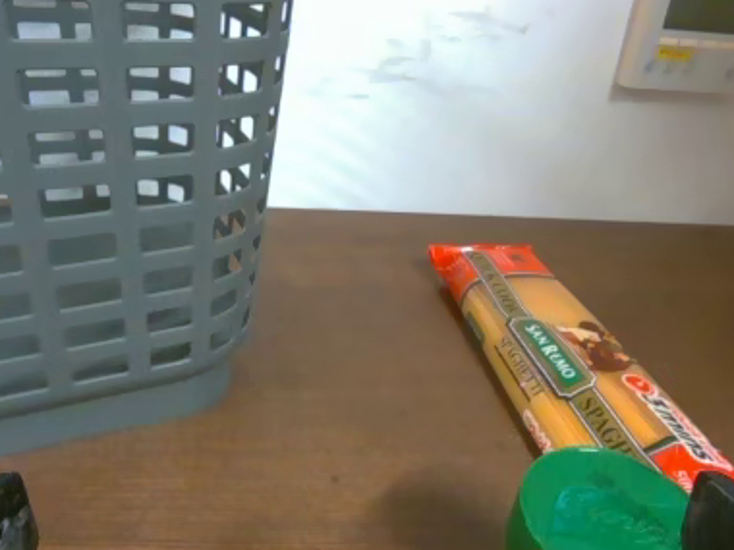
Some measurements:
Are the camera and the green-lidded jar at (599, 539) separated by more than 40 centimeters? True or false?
false
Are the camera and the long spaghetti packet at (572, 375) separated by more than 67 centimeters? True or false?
false
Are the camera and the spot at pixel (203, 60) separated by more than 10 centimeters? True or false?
true
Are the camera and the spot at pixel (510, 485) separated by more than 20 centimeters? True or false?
true
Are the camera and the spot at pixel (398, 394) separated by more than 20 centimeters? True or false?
true
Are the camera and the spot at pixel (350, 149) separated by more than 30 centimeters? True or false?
true
